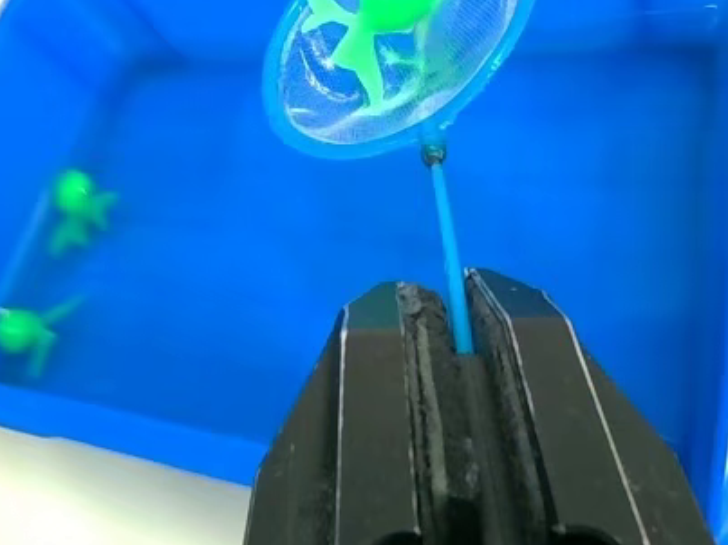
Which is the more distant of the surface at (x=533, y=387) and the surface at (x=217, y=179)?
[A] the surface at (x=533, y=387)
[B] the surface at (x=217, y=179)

B

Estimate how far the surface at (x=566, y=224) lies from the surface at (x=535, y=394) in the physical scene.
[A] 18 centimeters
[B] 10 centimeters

A

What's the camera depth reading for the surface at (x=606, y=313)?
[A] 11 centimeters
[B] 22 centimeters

B

